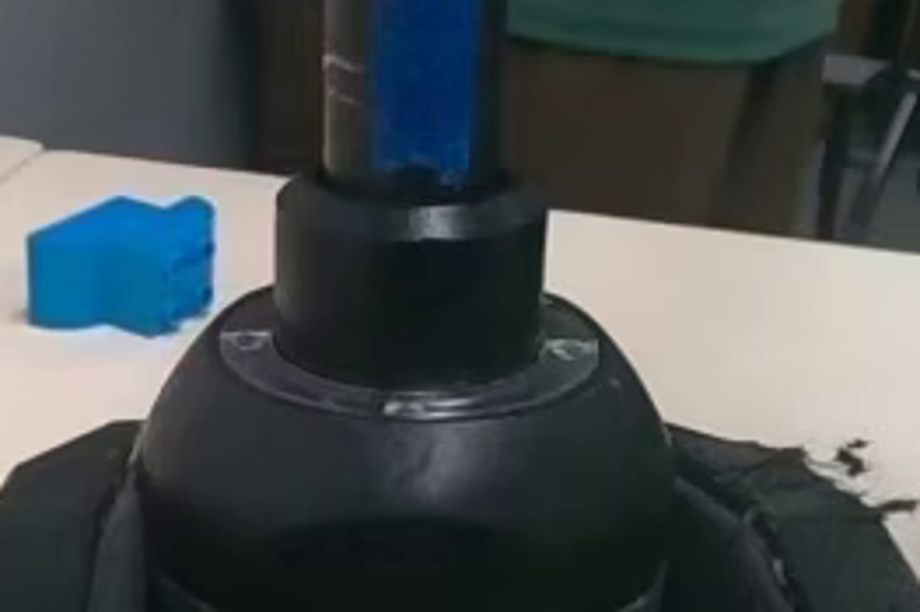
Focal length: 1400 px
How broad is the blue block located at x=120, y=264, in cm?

6.0 cm.

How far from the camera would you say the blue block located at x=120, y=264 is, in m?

0.454 m.

